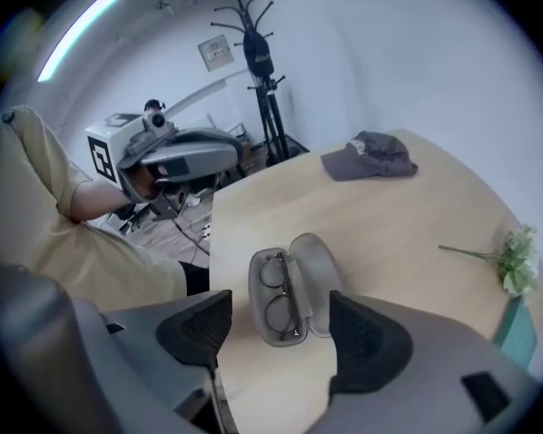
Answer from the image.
Question: Where in the image do you see the open case, and how far from the camera (in m)? Return JSON.
Answer: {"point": [315, 261], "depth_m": 0.23}

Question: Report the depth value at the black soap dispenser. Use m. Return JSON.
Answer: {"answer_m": null}

Question: Kindly provide the distance between the spot at pixel (x=262, y=187) and the spot at pixel (x=173, y=256). Use m. Return JSON.
Answer: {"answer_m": 1.75}

Question: What's the distance to the spot at pixel (x=222, y=257) from the camera position, in m? Return JSON.
Answer: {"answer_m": 0.33}

